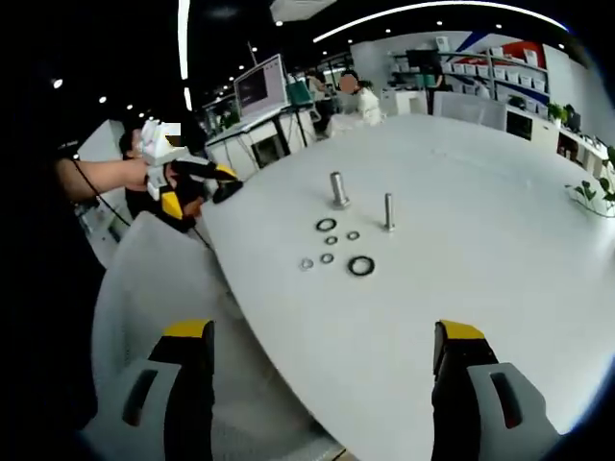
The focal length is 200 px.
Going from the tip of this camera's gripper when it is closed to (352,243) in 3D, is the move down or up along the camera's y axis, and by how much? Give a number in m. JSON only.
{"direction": "up", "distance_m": 0.050}

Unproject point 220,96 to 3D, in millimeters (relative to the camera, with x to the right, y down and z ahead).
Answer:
(-1972, -2922, 3218)

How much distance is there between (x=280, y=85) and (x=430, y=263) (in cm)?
81.3

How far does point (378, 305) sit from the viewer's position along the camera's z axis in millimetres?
204

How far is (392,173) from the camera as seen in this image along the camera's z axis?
0.420 meters

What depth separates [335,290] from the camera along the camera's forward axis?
9.23 inches

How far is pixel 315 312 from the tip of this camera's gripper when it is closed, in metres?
0.096

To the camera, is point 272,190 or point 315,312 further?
point 272,190

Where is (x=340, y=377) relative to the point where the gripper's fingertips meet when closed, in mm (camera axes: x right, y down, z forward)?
(20, 70, 29)

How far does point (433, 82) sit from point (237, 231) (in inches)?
158.77

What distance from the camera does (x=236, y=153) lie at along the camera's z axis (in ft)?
6.441

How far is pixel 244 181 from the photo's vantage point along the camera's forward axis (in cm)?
61.8

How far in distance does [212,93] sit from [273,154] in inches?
95.69

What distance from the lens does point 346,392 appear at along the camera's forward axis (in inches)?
5.61

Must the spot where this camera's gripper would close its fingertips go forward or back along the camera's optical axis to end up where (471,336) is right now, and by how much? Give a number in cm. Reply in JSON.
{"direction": "back", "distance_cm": 6.0}

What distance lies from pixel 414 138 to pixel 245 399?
30.35 inches

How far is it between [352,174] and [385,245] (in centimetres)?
24.7

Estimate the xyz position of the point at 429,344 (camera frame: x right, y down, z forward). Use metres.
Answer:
(0.110, 0.105, 0.153)

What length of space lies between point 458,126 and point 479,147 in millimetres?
317

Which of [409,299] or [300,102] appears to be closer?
[409,299]

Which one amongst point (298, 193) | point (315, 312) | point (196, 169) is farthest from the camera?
point (298, 193)

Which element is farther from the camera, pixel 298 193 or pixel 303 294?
pixel 298 193

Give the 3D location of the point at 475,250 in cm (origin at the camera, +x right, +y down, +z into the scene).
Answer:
(21.6, 2.0, 21.2)

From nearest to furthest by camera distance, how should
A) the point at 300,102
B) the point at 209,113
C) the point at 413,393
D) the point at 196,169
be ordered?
1. the point at 413,393
2. the point at 196,169
3. the point at 300,102
4. the point at 209,113

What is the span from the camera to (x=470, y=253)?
21.2 cm

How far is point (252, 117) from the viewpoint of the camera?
0.741m

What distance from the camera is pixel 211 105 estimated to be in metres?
3.226
